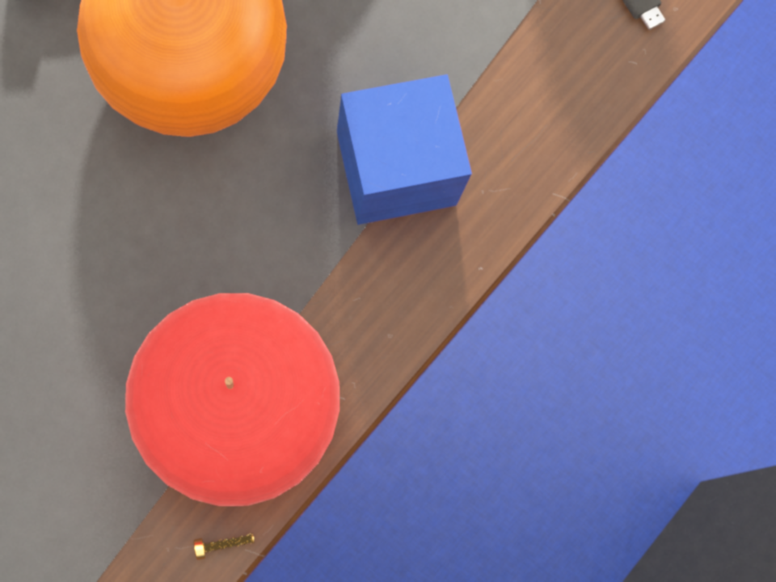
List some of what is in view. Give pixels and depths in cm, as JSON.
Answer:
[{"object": "block", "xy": [402, 149], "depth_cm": 47.9}, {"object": "plug", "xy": [646, 11], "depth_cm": 54.1}]

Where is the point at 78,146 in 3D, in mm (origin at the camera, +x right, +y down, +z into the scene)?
(-122, -57, 513)

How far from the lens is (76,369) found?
0.495m

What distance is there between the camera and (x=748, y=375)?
142.6 centimetres

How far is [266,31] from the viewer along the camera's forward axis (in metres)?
0.469

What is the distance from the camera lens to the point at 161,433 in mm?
433

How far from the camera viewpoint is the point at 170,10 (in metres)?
0.453

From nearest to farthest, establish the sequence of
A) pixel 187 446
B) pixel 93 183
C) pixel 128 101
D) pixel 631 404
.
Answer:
pixel 187 446
pixel 128 101
pixel 93 183
pixel 631 404

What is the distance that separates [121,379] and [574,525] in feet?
3.130

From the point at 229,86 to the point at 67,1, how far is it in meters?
0.103

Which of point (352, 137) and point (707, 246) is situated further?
point (707, 246)

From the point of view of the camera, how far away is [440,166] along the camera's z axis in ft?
1.570

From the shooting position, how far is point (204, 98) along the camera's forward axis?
465 millimetres

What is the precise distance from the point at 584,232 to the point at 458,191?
965mm

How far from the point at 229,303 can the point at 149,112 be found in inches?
3.12

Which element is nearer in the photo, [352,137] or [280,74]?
[352,137]

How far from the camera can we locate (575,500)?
1.382m

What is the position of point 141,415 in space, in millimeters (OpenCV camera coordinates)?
(-83, 42, 438)
